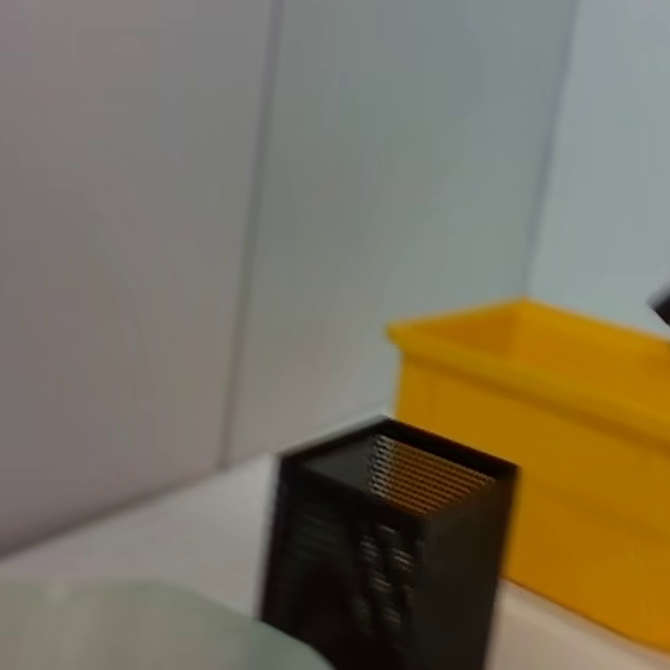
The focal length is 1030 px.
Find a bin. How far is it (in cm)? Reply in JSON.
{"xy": [635, 482], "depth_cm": 48.6}
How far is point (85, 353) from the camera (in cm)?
53.5
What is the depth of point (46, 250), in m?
0.501
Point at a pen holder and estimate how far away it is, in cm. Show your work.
Location: (380, 545)
Endpoints: (269, 529), (501, 564)
Size in the image = √((501 − 269)² + (564 − 529)²) = 235 px
Physical size ≈ 9.2 cm
Distance from the camera = focal length × physical size / size in the image = 1030 × 9.2 / 235 = 40.3 cm
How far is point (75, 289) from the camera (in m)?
0.520
